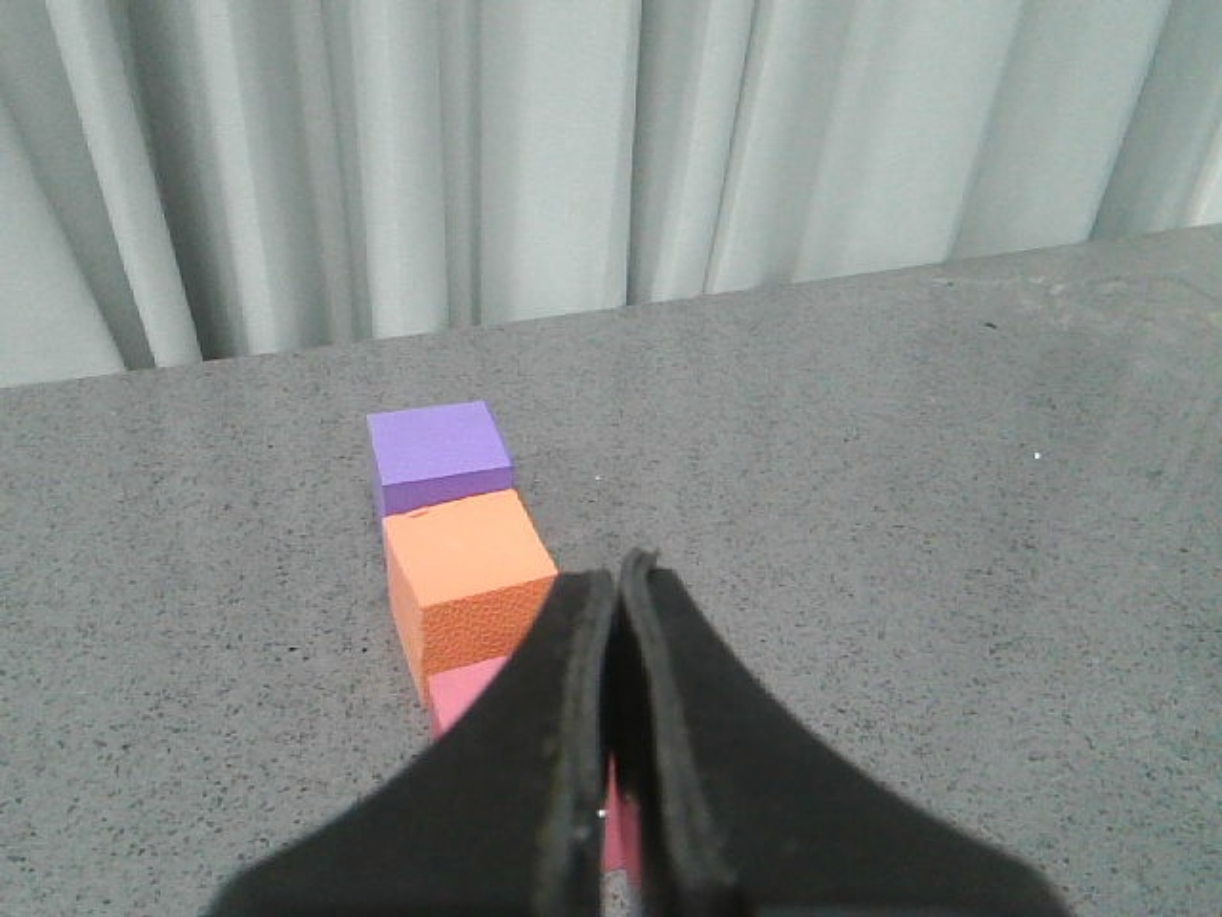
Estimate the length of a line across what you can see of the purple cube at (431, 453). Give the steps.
Physical size: about 6.1 cm
Edges: (375, 466), (500, 438)
Size in the image = sqrt((500 - 375)^2 + (466 - 438)^2) = 128 px
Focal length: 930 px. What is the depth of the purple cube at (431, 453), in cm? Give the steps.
Distance = focal length * physical size / size in the image = 930 * 6.1 / 128 = 44.3 cm
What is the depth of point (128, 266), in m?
0.584
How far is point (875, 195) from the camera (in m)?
0.785
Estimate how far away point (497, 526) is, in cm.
40.9
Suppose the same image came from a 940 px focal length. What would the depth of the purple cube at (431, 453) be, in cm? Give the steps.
Distance = focal length * physical size / size in the image = 940 * 6.1 / 128 = 44.8 cm
